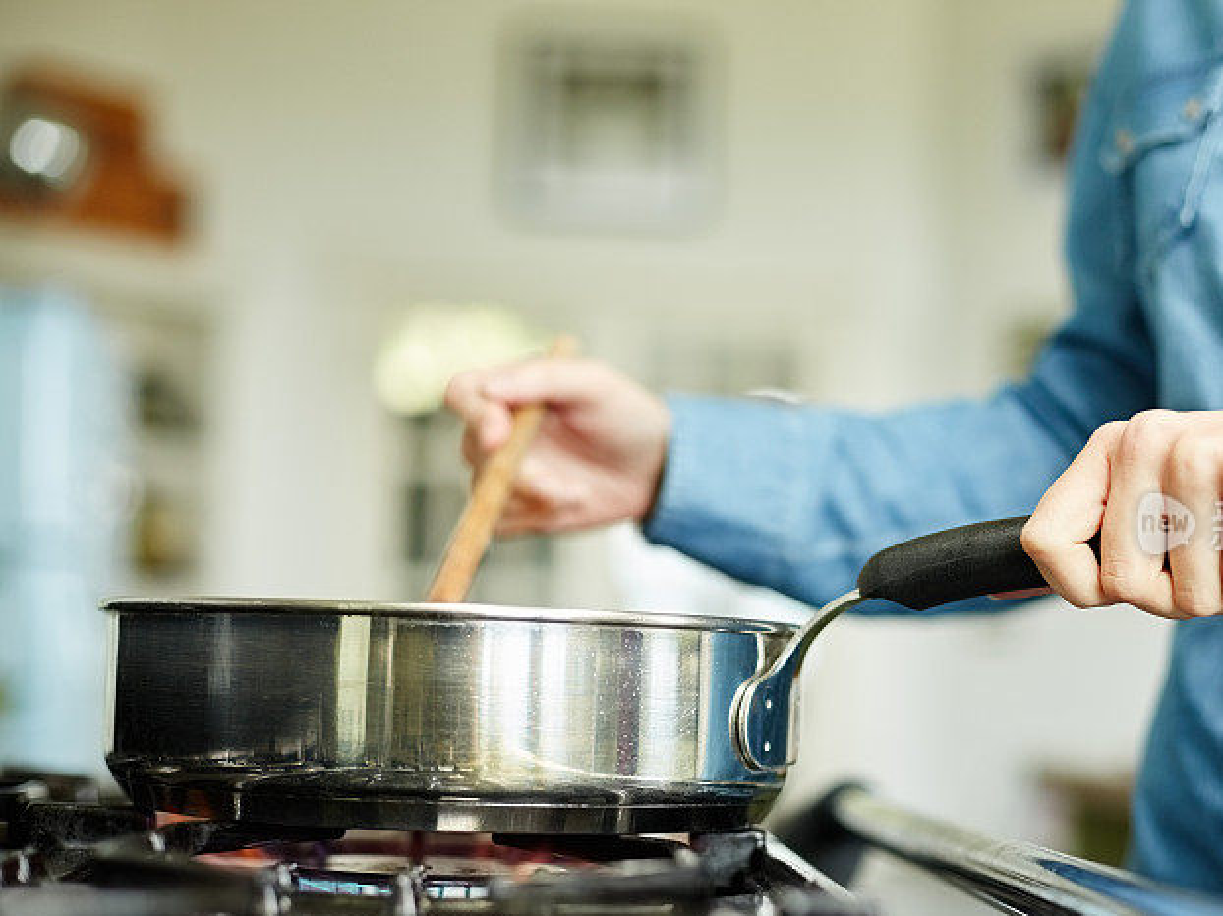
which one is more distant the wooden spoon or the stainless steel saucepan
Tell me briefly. The wooden spoon lies farther out.
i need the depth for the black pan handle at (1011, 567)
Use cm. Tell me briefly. Roughly 67.0 cm.
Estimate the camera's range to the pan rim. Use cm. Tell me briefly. Estimated at 66.5 cm.
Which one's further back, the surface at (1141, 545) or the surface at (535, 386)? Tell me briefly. The surface at (535, 386) sits farther back.
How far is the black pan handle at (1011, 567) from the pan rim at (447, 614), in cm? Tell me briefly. Approximately 17.4 cm.
